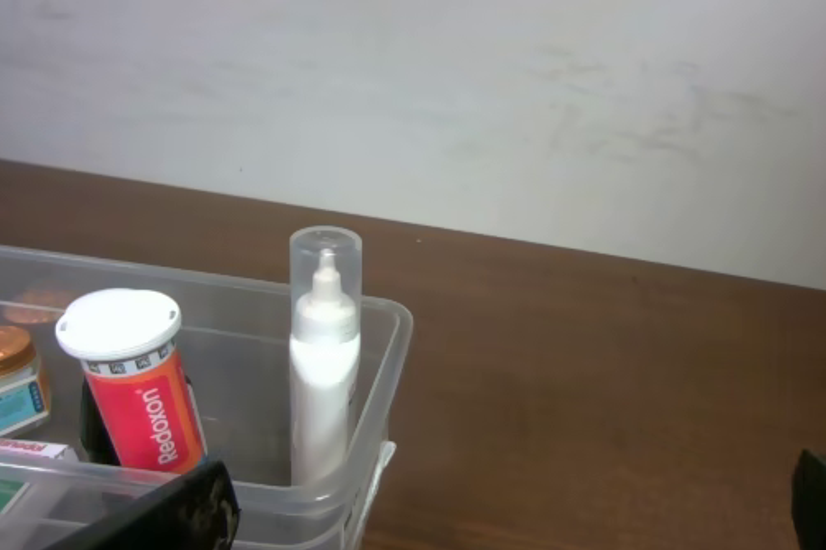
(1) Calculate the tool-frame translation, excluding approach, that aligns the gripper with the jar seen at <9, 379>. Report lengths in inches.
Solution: 10.0 in left and 3.3 in down
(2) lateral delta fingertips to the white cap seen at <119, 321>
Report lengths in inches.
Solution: 5.0 in left
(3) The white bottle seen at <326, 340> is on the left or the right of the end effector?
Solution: left
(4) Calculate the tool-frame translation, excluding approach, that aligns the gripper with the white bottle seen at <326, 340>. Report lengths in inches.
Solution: 2.9 in left and 1.7 in down
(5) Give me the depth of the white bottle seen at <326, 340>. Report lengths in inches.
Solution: 9.2 in
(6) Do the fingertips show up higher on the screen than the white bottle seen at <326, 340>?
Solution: no
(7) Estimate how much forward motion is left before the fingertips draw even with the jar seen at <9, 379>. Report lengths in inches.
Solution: 6.3 in
